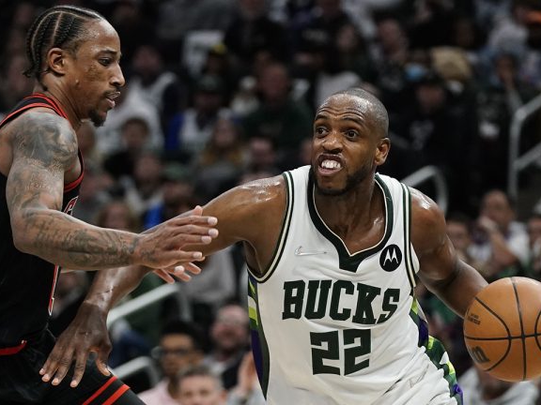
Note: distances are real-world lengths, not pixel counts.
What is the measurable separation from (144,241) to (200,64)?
10.8 meters

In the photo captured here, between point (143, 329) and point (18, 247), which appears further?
point (143, 329)

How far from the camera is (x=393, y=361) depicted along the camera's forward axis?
5319 mm

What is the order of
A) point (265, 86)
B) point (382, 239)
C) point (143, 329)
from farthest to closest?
point (265, 86) > point (143, 329) > point (382, 239)

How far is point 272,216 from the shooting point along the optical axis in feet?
17.1

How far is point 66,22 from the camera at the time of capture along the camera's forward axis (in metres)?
4.86

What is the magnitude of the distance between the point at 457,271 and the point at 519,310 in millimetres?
373

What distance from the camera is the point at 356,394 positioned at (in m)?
5.23

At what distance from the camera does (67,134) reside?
14.9ft

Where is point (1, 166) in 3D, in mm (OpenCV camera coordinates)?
(-1042, -140, 4639)

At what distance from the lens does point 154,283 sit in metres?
10.2

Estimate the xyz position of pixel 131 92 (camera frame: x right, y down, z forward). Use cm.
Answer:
(-159, -126, 1368)

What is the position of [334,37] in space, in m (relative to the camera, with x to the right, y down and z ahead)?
(0.73, -1.86, 13.54)

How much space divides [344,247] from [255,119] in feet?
24.0

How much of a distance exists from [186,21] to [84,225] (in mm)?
11334

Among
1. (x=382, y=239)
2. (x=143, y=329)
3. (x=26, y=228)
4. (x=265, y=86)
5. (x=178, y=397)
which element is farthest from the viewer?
(x=265, y=86)

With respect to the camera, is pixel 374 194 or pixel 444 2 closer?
pixel 374 194

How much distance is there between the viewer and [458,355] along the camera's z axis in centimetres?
911

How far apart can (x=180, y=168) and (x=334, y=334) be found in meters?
7.34

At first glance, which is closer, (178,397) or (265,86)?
(178,397)

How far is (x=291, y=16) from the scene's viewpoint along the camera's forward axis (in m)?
15.0

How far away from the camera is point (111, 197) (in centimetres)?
1193

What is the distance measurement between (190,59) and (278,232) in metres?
9.99
